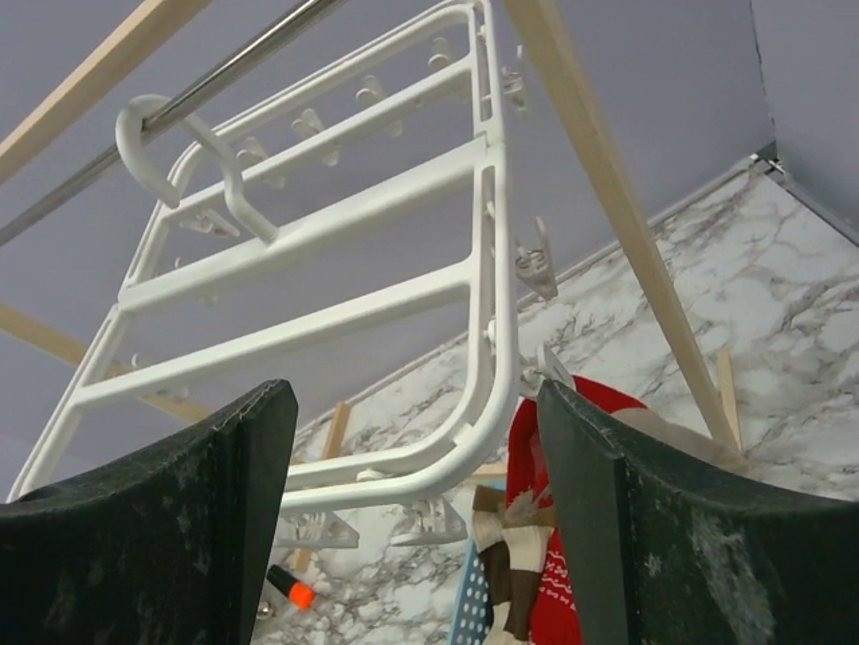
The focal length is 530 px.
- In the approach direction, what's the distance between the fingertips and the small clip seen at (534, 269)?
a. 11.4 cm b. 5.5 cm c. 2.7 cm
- a. 11.4 cm
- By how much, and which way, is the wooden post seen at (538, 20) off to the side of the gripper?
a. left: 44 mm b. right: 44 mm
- b. right: 44 mm
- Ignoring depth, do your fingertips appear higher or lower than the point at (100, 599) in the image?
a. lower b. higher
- b. higher
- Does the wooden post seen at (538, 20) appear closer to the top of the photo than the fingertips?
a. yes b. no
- a. yes
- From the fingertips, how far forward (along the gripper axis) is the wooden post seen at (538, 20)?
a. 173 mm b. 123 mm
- b. 123 mm
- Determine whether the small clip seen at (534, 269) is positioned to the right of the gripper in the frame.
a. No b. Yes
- b. Yes
